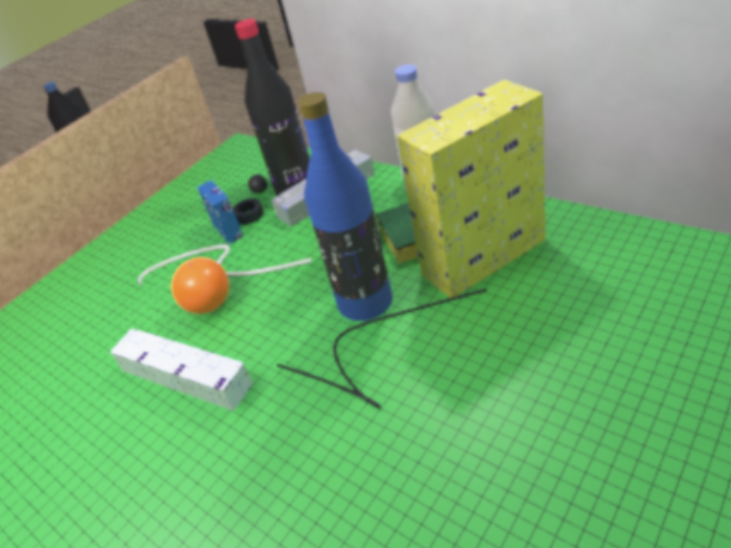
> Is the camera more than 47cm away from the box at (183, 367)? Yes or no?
Yes.
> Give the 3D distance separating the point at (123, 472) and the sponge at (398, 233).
About 46.4cm.
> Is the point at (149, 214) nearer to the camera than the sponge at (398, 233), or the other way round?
The sponge at (398, 233).
